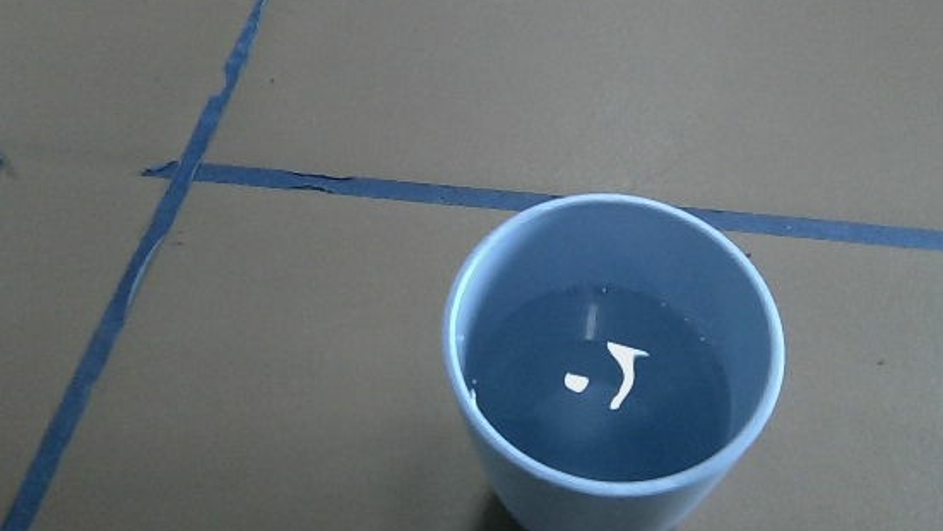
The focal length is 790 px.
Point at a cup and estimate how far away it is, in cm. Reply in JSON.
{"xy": [613, 334], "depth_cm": 24.9}
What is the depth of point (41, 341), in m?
0.295
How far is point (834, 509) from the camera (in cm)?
26.4
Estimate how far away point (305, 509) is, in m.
0.262
